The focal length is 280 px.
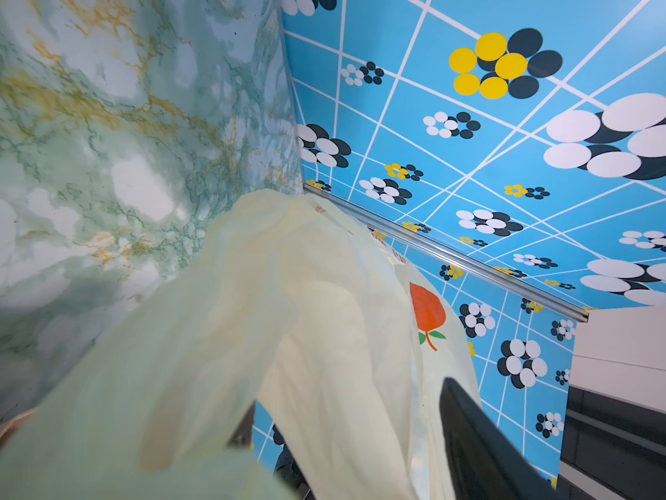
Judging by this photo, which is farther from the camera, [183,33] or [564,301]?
[564,301]

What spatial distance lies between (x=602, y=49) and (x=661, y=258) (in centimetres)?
46.3

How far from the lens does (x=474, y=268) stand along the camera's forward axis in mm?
849

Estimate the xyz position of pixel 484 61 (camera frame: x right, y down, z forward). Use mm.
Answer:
(183, -214, 318)

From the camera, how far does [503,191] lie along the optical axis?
0.51m

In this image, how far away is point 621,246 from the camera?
508 millimetres

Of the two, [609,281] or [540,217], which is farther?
[609,281]

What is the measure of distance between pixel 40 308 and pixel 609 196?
0.69 meters

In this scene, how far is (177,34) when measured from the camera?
211 mm

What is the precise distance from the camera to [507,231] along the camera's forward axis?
24.77 inches

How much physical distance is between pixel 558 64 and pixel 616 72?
0.05 meters

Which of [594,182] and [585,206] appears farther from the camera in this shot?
[585,206]

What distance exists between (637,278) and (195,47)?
2.881ft

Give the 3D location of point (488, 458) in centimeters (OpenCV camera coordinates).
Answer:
(3.5, 4.4, 6.5)

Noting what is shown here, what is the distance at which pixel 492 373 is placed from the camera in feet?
2.64

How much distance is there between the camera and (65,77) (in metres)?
0.16

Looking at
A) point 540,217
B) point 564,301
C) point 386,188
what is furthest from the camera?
point 564,301

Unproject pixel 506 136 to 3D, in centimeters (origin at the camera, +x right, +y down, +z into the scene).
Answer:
(26.1, -15.9, 40.1)

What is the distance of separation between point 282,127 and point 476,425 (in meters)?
0.48

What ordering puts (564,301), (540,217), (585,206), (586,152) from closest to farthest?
(586,152)
(585,206)
(540,217)
(564,301)

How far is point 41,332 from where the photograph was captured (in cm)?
21.8

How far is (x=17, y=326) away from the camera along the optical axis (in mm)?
199

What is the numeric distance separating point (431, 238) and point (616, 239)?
0.41 metres
